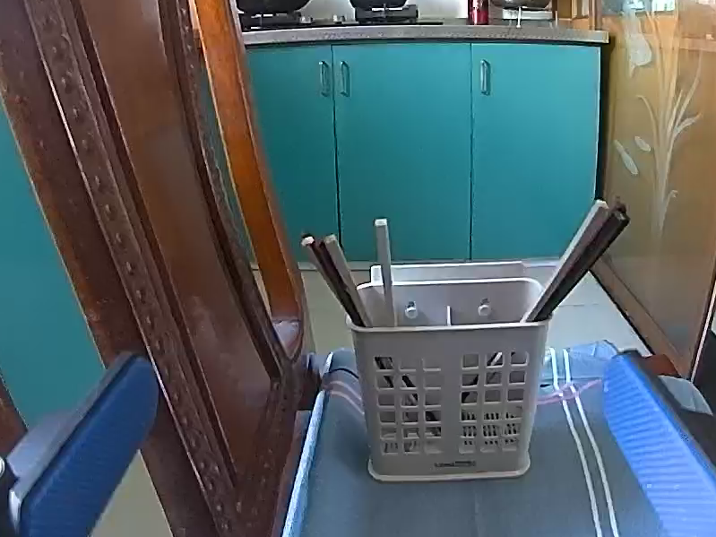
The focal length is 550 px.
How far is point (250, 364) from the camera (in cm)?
35.7
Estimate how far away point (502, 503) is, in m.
0.384
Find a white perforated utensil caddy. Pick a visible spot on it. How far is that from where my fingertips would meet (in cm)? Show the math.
Where the fingertips would meet: at (379, 346), depth: about 13.1 cm
White perforated utensil caddy: at (448, 382), depth: about 38.4 cm
Forward = object depth - fingertip depth = 38.4 - 13.1 = 25.3 cm
Right of the fingertips: about 5.0 cm
Down from the fingertips: about 9.5 cm
Total distance = sqrt(forward^2 + right^2 + down^2) = sqrt(25.3^2 + 5.0^2 + 9.5^2) = 27.5 cm
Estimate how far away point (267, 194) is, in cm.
47.3
